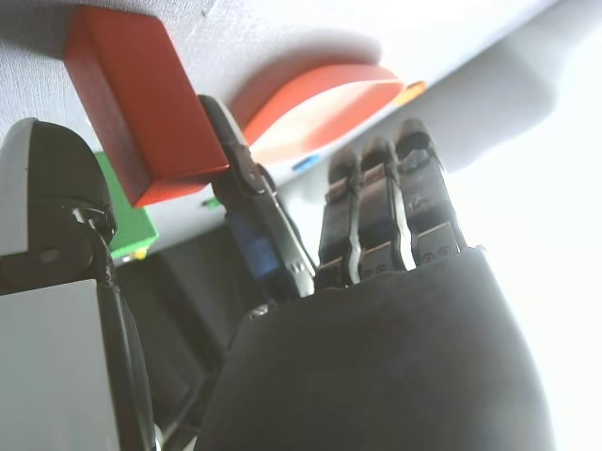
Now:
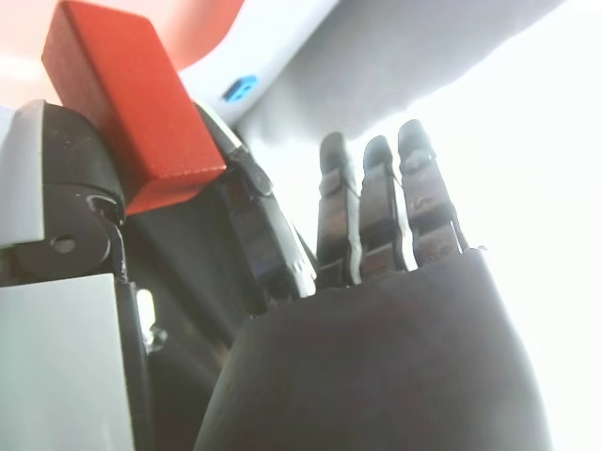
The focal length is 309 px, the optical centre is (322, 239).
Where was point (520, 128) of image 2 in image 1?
[507, 202]
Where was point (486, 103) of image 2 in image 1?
[484, 185]
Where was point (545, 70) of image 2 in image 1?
[522, 166]
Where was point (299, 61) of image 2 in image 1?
[347, 148]
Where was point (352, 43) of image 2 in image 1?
[390, 140]
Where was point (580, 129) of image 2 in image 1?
[547, 204]
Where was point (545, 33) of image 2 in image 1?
[522, 145]
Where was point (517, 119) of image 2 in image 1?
[505, 196]
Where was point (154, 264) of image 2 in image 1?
[178, 307]
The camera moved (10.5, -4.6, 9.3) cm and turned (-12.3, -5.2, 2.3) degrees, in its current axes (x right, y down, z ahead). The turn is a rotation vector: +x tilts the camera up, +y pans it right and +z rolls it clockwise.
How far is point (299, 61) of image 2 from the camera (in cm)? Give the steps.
Match in image 1: (347, 148)
Lens distortion: small
With the camera's turn undone = (347, 148) rotated by (12.3, 5.2, -2.3) degrees = (374, 66)
Disparity in x = 374 − 299 = 75 px
Pixels from centre = 374 − 322 = 52 px
Depth = (focal length × move right − pixels from centre × move ahead) / disparity = (309 × 10.5 − 52 × 9.3) / 75 = (3244.5 − 483.6) / 75 = 2760.9 / 75 = 36.8 cm
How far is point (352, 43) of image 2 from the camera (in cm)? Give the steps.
Match in image 1: (390, 140)
Lens distortion: small
With the camera's turn undone = (390, 140) rotated by (12.3, 5.2, -2.3) degrees = (423, 53)
Disparity in x = 423 − 352 = 71 px
Pixels from centre = 423 − 322 = 101 px
Depth = (focal length × move right − pixels from centre × move ahead) / disparity = (309 × 10.5 − 101 × 9.3) / 71 = (3244.5 − 939.3) / 71 = 2305.2 / 71 = 32.5 cm
